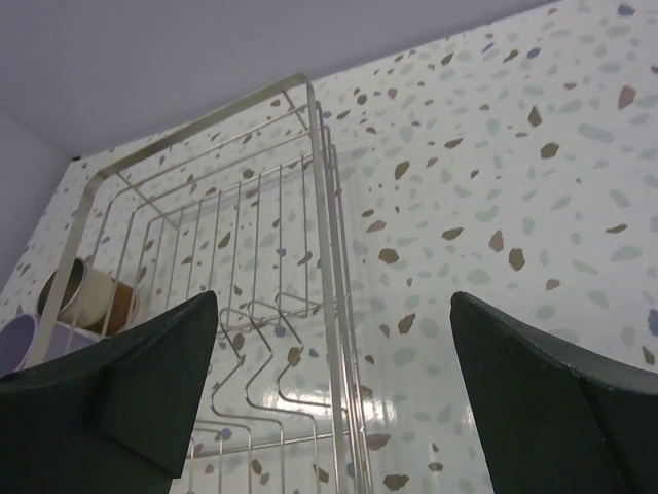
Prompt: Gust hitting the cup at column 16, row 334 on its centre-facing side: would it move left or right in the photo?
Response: left

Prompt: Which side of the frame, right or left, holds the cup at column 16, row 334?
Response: left

